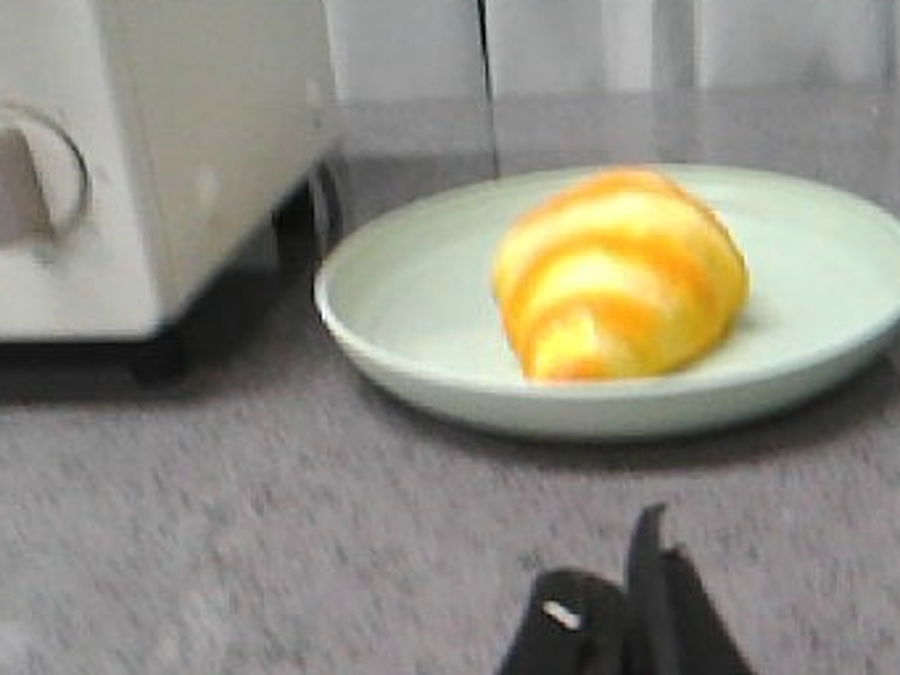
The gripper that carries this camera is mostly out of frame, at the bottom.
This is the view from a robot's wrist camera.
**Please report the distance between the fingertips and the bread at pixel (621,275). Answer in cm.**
27.2 cm

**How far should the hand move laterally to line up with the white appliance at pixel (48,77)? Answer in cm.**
left: 15.6 cm

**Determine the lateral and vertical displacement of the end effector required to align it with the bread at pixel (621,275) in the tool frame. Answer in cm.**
right: 0.3 cm; down: 5.5 cm

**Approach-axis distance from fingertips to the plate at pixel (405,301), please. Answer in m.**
0.329 m

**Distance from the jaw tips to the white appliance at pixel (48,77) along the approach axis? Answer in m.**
0.263 m

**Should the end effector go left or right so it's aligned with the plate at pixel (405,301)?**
left

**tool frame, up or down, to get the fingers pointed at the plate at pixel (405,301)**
down

